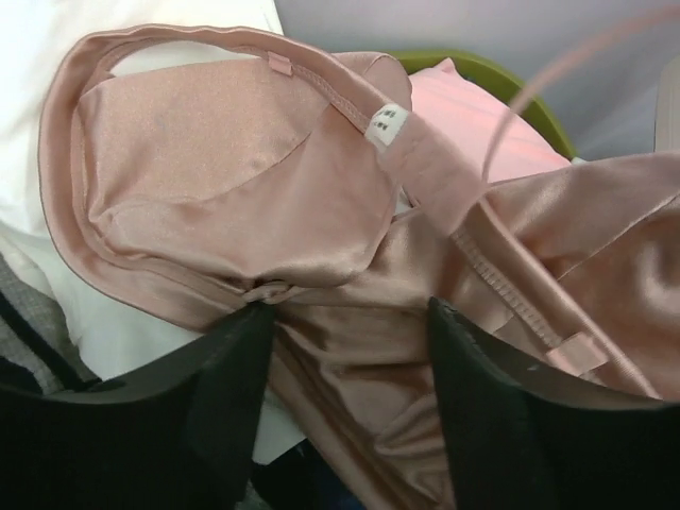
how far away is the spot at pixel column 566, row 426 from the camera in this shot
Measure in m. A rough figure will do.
approximately 0.05 m
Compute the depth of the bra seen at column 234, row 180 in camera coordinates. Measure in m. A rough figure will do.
approximately 0.15 m
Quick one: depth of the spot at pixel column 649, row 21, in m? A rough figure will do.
approximately 0.32 m
